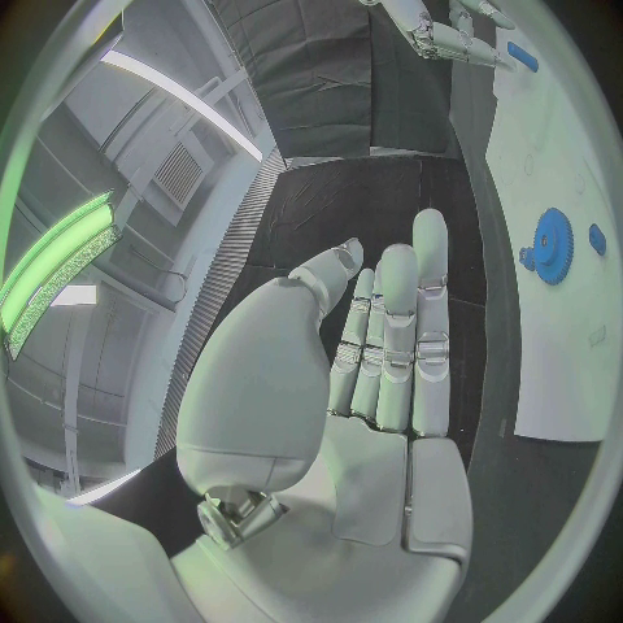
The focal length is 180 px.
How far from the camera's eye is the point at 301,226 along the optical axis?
105.8cm

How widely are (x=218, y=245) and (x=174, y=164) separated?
111.7 cm

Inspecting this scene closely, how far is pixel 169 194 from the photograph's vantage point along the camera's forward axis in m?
1.415

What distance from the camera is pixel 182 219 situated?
176.2 centimetres

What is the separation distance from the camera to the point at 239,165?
6.237 feet

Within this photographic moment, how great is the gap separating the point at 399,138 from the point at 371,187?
0.353m

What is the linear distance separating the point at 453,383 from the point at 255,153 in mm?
2326

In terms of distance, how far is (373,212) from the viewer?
875mm

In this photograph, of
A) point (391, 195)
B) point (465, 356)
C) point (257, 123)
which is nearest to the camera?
point (465, 356)

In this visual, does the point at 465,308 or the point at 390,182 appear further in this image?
the point at 390,182

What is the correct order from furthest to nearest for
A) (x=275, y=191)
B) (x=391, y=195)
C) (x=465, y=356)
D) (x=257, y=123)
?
1. (x=257, y=123)
2. (x=275, y=191)
3. (x=391, y=195)
4. (x=465, y=356)

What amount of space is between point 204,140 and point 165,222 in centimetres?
103.3

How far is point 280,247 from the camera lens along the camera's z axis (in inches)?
42.35

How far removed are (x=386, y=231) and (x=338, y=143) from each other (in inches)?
27.36

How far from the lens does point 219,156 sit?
6.460 feet

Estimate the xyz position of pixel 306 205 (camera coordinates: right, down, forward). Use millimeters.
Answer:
(-53, -568, 1099)

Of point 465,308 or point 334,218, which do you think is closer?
point 465,308

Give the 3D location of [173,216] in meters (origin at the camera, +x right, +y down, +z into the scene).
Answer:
(-1.671, -0.905, 1.566)

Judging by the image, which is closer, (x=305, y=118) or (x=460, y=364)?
(x=460, y=364)

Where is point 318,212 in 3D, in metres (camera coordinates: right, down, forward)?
(0.023, -0.499, 1.036)

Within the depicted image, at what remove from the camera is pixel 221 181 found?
192.2cm

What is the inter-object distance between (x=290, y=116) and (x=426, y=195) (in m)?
1.004

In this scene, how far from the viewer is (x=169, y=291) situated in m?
1.555
